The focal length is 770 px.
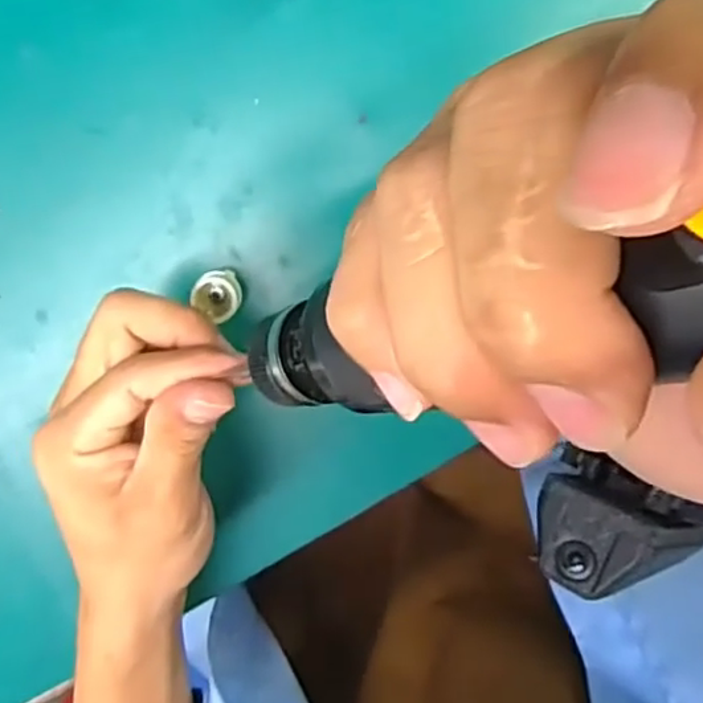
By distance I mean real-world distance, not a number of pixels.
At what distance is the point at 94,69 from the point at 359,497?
231mm

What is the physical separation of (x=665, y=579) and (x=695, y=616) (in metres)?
0.020

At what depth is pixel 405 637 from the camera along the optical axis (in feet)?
1.182

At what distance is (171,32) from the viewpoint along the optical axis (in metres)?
0.319

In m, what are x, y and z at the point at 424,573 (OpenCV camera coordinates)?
(0.032, 0.108, 0.397)

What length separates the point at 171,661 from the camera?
0.303 m

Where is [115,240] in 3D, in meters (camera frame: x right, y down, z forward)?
(-0.109, -0.051, 0.336)

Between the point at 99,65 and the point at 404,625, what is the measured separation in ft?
0.943

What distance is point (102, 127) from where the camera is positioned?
32.6 centimetres

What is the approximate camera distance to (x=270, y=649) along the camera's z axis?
38.1cm

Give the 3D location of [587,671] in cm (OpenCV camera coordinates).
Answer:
(8.7, 12.1, 32.0)

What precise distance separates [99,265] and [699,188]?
0.990 ft

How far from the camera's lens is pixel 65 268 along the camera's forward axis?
0.335 metres

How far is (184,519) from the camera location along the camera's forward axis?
251 mm

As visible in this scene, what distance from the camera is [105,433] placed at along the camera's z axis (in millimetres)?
246

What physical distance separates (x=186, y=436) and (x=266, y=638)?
0.612 ft

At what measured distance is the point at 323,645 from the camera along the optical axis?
15.61 inches
